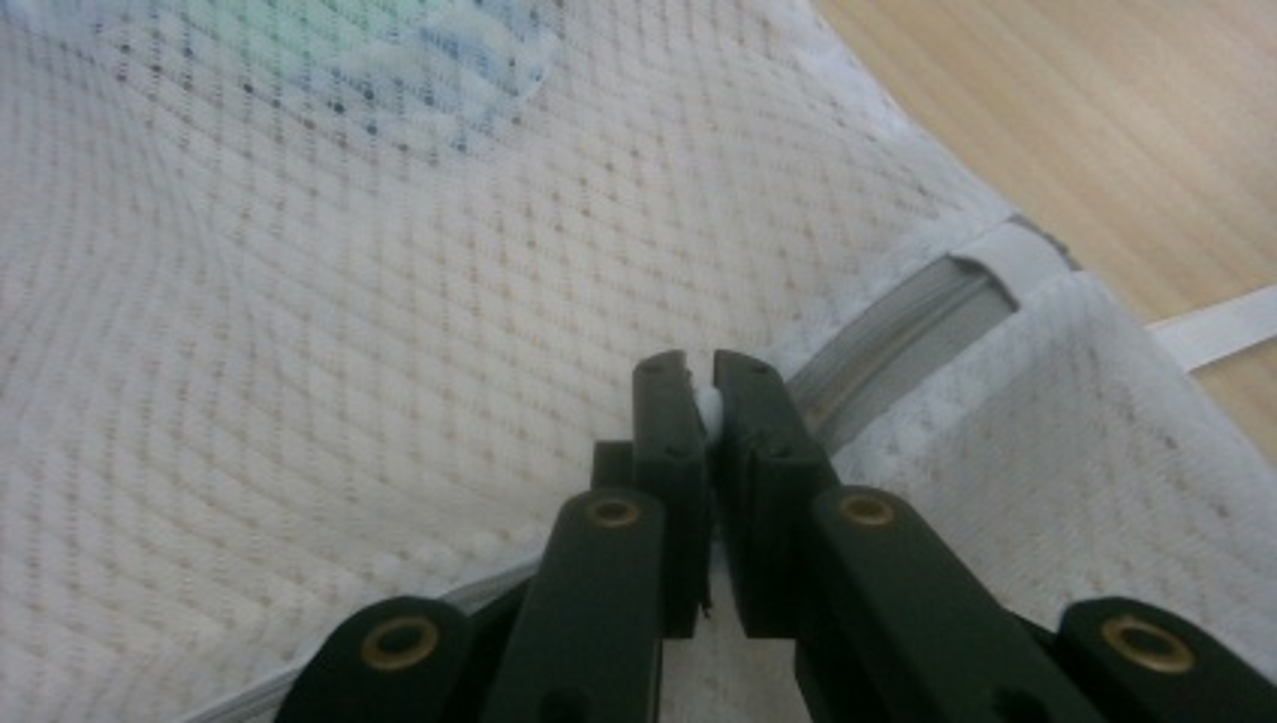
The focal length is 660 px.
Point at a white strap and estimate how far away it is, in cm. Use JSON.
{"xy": [1215, 320], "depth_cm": 13.7}
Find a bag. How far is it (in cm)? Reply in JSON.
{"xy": [305, 302], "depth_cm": 13.7}
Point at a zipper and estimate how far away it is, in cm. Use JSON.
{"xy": [908, 320], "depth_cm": 11.1}
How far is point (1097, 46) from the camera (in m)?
0.159
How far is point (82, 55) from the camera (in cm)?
15.6
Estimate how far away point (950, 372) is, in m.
0.105
